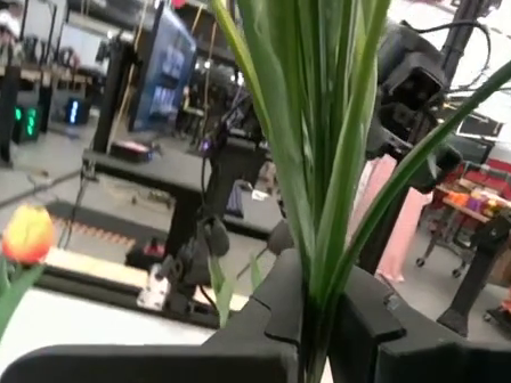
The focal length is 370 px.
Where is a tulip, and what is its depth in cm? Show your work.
Position in the image: (29, 229)
Edge pixels: (27, 205), (27, 263)
Span in pixels = 263 - 205 = 58 px
Real span ≈ 4.8 cm
Distance = focal length × real span / span in pixels = 370 × 4.8 / 58 = 30.6 cm
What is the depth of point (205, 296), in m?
0.83
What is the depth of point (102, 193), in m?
3.70
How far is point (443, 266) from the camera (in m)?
5.14
